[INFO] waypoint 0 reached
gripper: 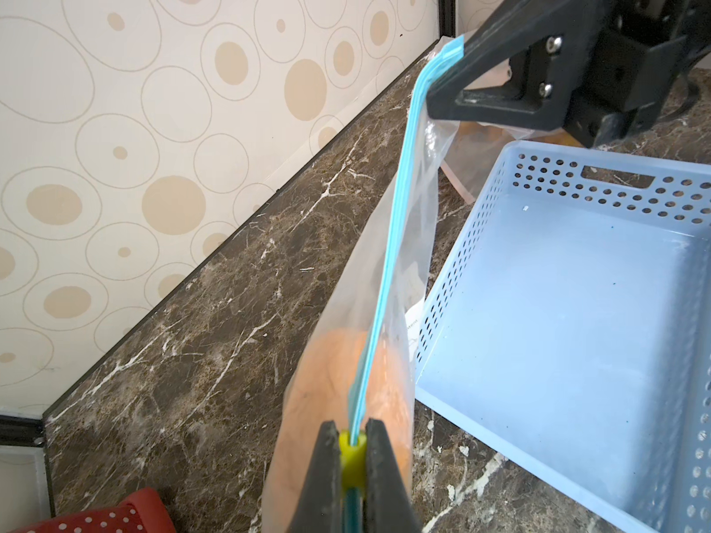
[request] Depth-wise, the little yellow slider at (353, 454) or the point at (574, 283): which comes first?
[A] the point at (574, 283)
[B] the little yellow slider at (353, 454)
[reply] B
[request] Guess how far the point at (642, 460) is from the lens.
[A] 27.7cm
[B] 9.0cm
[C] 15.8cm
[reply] A
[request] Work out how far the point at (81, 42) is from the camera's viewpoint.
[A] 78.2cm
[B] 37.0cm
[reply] B
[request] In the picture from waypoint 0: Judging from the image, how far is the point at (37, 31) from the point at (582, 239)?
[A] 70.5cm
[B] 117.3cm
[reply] A
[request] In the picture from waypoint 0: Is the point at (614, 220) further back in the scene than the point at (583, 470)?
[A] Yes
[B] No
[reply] A
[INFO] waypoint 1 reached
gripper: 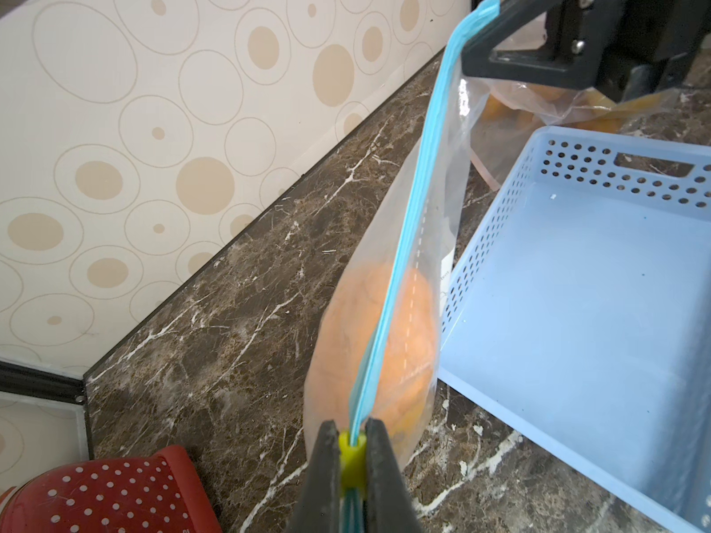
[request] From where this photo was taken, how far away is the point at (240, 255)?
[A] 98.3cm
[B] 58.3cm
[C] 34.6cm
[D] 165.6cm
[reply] B
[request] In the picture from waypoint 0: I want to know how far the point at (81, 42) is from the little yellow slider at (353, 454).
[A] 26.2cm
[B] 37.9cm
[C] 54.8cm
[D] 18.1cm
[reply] C
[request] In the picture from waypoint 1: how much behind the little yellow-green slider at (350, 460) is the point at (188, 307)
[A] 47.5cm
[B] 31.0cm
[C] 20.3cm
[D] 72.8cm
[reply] A
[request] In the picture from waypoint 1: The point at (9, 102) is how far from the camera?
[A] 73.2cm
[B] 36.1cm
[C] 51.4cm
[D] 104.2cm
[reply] B
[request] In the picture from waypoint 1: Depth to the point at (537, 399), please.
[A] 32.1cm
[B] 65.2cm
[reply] A
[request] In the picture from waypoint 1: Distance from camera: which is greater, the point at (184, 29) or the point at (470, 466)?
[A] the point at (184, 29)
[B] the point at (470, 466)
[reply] A
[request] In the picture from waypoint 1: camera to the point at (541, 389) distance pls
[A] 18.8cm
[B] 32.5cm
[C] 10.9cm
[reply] B
